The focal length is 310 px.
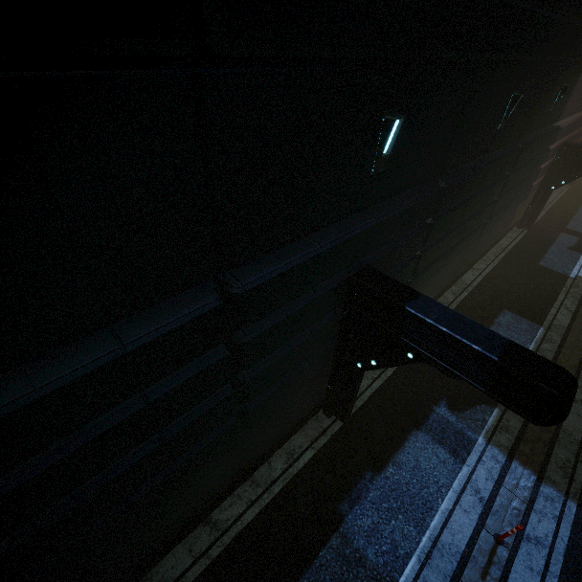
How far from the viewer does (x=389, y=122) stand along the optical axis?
4.51 m

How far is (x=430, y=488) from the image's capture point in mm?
7584

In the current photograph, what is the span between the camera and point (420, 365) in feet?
34.3

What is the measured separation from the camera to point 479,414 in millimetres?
9149

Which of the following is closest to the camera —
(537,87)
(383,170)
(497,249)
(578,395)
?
(383,170)

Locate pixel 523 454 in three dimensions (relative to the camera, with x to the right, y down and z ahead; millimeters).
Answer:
(6193, 4349, 8315)

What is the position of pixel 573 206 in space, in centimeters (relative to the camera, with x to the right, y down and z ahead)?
(2020, -608, 2200)

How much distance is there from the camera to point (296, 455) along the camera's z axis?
8031 mm

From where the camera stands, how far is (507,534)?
6.57m

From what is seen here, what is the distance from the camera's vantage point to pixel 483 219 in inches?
459

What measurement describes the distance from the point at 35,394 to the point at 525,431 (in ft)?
36.9

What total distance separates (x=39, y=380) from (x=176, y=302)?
1.42 meters

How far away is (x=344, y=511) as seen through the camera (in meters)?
7.13

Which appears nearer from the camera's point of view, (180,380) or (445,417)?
(180,380)

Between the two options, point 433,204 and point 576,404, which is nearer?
point 433,204

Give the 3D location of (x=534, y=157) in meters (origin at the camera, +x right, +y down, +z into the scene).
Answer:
(10.31, -5.67, 12.98)

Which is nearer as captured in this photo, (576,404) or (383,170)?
(383,170)

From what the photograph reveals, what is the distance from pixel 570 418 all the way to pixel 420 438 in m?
4.76

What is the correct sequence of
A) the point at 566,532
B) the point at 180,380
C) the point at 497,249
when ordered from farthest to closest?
the point at 497,249, the point at 566,532, the point at 180,380

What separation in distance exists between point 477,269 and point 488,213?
13.7 feet

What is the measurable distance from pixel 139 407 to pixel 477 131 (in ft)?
29.7

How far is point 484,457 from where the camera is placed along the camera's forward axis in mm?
8227

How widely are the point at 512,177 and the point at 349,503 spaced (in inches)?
488
